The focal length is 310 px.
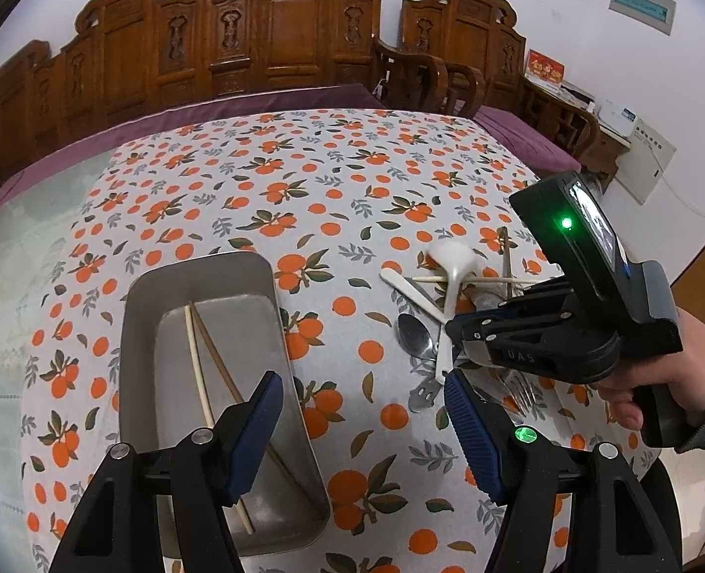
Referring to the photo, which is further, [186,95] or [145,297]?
[186,95]

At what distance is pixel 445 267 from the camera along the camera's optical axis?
292 millimetres

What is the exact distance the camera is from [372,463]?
0.621 ft

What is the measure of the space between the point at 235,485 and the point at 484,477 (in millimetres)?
70

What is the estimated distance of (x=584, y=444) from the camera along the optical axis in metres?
0.197

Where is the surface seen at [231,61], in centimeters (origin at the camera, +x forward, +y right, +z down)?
(86.8, -47.6, -87.3)

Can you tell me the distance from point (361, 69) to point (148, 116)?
0.873 metres

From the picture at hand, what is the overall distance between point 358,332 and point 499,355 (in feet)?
0.405

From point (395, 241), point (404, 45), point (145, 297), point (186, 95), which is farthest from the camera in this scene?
point (404, 45)

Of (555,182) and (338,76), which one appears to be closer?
(555,182)

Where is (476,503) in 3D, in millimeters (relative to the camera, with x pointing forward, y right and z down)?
(170, 91, 161)

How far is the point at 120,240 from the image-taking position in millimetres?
296

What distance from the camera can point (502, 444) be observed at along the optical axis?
72mm

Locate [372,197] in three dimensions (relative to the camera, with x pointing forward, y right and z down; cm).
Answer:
(37.9, 2.5, -11.4)

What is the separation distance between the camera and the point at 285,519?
0.157 metres

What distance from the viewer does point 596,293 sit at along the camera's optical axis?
11.4 centimetres

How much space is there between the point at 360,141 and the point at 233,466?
0.516 m

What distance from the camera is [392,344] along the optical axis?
252 mm

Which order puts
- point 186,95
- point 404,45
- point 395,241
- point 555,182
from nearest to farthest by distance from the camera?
1. point 555,182
2. point 395,241
3. point 186,95
4. point 404,45

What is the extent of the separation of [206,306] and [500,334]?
0.784ft

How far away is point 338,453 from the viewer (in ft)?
0.629

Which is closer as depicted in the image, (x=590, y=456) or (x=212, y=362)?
(x=590, y=456)

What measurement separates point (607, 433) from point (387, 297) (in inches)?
11.03
